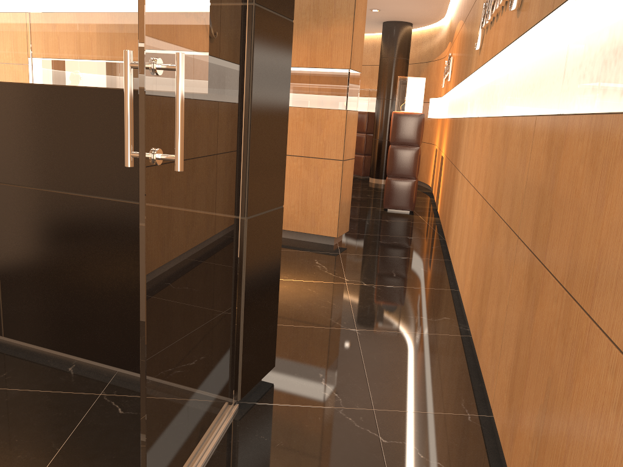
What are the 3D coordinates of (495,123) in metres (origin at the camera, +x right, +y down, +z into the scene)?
(1.12, -0.67, 3.30)

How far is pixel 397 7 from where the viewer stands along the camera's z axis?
9553mm

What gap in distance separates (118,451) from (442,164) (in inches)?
262

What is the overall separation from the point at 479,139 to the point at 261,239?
2223 millimetres

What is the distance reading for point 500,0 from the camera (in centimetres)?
332

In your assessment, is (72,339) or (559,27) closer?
(559,27)

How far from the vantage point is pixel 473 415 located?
2.65 metres

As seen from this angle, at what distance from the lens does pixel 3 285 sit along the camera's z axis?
2971 millimetres

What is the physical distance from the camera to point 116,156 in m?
2.54

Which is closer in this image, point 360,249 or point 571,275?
point 571,275

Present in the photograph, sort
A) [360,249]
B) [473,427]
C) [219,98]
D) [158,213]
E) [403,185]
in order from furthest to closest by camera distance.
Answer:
[403,185]
[360,249]
[473,427]
[219,98]
[158,213]

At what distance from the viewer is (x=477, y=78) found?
14.9ft

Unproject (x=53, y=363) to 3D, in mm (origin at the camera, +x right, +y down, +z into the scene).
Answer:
(-1386, 697, 2896)

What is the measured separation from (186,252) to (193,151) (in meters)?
0.33

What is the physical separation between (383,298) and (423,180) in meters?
7.61

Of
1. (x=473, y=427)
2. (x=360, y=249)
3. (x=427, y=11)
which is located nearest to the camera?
(x=473, y=427)

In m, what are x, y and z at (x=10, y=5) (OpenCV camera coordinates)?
(-1.46, -1.10, 2.61)

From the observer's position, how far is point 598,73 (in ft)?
5.01

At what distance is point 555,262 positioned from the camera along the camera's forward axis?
174cm

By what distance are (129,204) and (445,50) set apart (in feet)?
30.1

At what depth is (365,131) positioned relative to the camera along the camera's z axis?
12.2 m

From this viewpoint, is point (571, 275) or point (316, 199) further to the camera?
point (316, 199)

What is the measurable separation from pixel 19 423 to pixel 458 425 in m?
1.98
